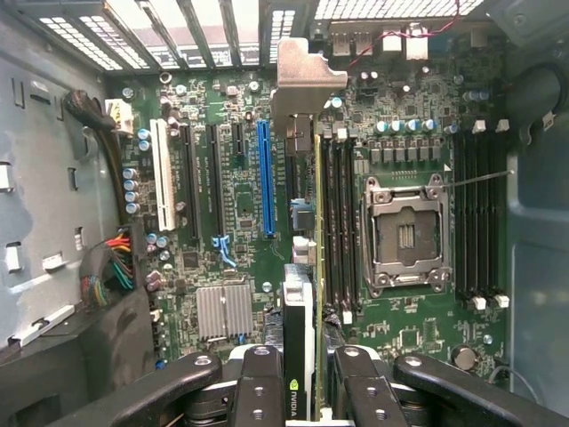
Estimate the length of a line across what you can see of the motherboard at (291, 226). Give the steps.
Physical size ≈ 30.0 cm
Edge pixels: (146, 239), (499, 208)
Apparent size = sqrt((499 - 146)^2 + (239 - 208)^2) = 354 px
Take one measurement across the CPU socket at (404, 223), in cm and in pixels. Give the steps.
Physical size ≈ 8.4 cm
Edge pixels: (403, 188), (407, 286)
Apparent size = sqrt((407 - 403)^2 + (286 - 188)^2) = 98 px
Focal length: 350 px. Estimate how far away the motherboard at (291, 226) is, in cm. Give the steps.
Distance = focal length * physical size / apparent size = 350 * 30.0 / 354 = 29.7 cm
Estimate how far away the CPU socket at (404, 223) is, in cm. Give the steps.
Distance = focal length * physical size / apparent size = 350 * 8.4 / 98 = 30.0 cm
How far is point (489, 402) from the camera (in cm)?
8.0
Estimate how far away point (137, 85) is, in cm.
27.6
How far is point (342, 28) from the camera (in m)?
0.26
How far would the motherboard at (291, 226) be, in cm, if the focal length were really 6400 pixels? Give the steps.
Distance = focal length * physical size / apparent size = 6400 * 30.0 / 354 = 542.4 cm
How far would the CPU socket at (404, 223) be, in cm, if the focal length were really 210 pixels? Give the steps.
Distance = focal length * physical size / apparent size = 210 * 8.4 / 98 = 18.0 cm
